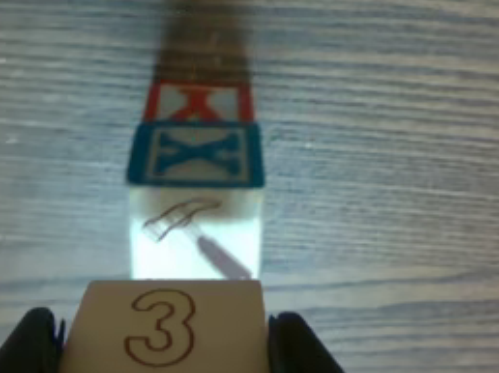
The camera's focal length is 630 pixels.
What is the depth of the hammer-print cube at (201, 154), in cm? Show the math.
Actual size ≈ 2.9 cm
Edge pixels: (132, 154), (260, 154)
Size in pixels = 260 - 132 = 128 px
Depth = focal length · actual size / size in pixels = 630 · 2.9 / 128 = 14.3 cm
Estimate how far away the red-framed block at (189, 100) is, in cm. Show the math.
Actual size ≈ 3.0 cm
Edge pixels: (147, 100), (252, 100)
Size in pixels = 252 - 147 = 105 px
Depth = focal length · actual size / size in pixels = 630 · 3.0 / 105 = 18.0 cm
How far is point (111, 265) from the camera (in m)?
0.22
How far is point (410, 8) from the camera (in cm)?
17.3
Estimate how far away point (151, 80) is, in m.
0.19
